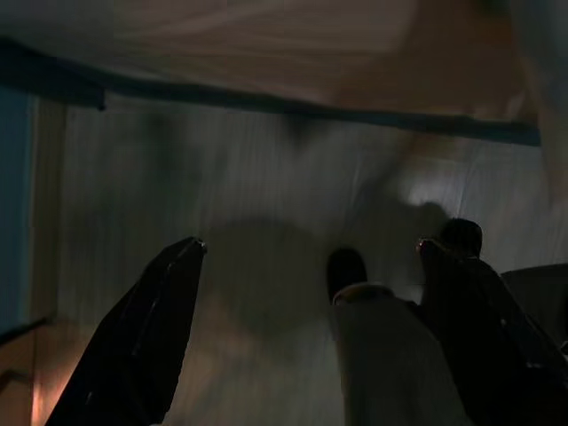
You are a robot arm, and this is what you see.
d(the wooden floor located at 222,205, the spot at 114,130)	24 centimetres
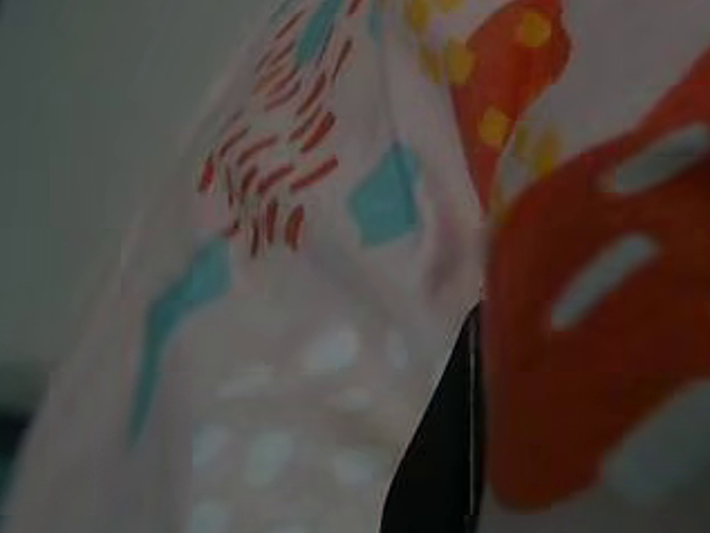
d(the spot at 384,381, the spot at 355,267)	2 centimetres
